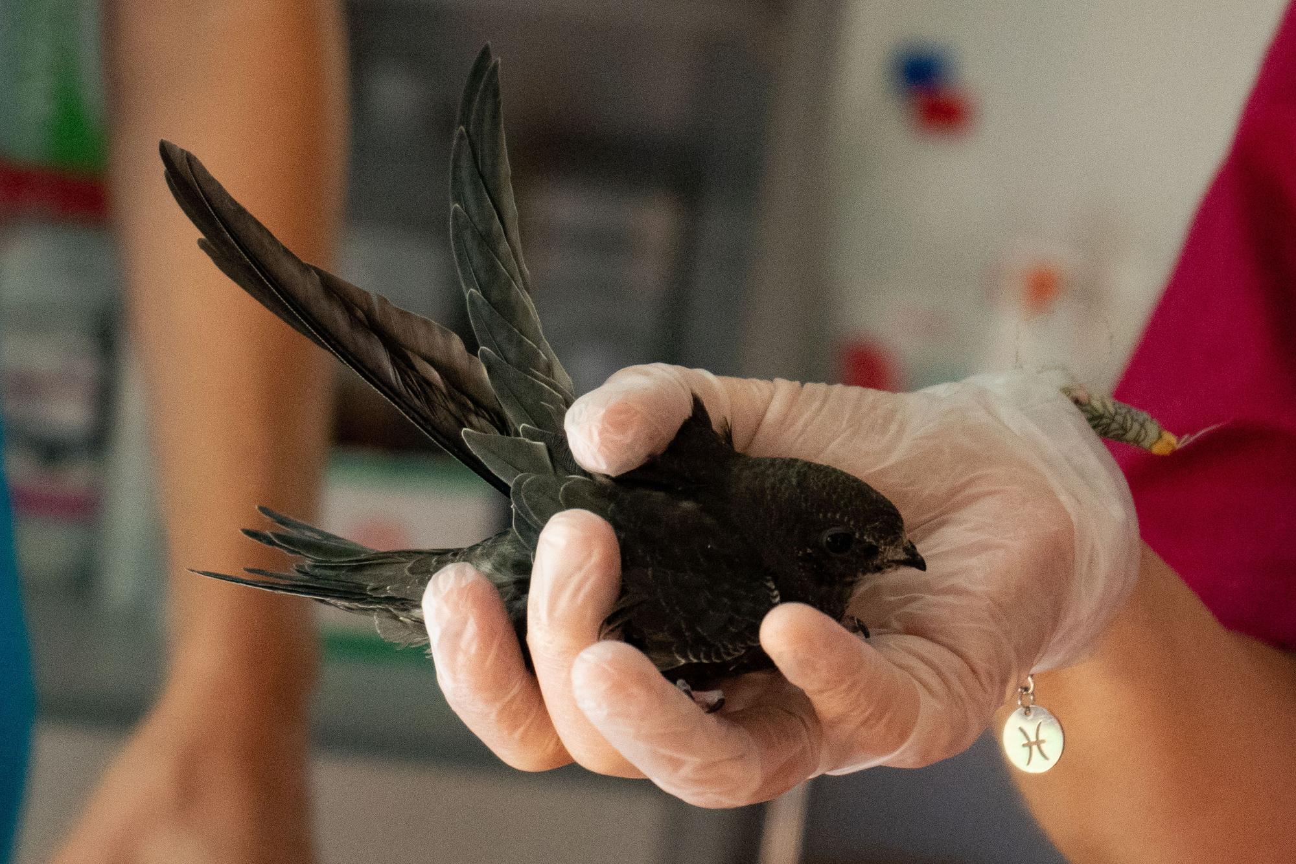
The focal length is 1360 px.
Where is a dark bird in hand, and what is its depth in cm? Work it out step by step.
Position in the image: (518, 445)
Endpoints: (166, 176), (840, 616)
Span in pixels = √((840 - 166)² + (616 - 176)²) = 805 px
Real span ≈ 16.7 cm
Depth = focal length × real span / span in pixels = 1360 × 16.7 / 805 = 28.2 cm
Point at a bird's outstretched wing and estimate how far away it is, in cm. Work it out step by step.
Position in the image: (504, 309)
Endpoints: (477, 57), (531, 543)
Span in pixels = √((531 - 477)² + (543 - 57)²) = 489 px
Real span ≈ 10.7 cm
Depth = focal length × real span / span in pixels = 1360 × 10.7 / 489 = 29.8 cm
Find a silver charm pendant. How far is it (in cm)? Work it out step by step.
Position in the image: (1031, 733)
Endpoints: (1026, 676), (1037, 773)
Span in pixels = √((1037 - 1026)² + (773 - 676)²) = 98 px
Real span ≈ 2.5 cm
Depth = focal length × real span / span in pixels = 1360 × 2.5 / 98 = 34.7 cm
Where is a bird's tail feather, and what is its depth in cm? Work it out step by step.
Position in the image: (347, 574)
Endpoints: (192, 571), (420, 594)
Span in pixels = √((420 - 192)² + (594 - 571)²) = 229 px
Real span ≈ 5.1 cm
Depth = focal length × real span / span in pixels = 1360 × 5.1 / 229 = 30.3 cm
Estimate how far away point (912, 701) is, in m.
0.286
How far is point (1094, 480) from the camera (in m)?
0.335
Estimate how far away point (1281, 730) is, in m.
0.400
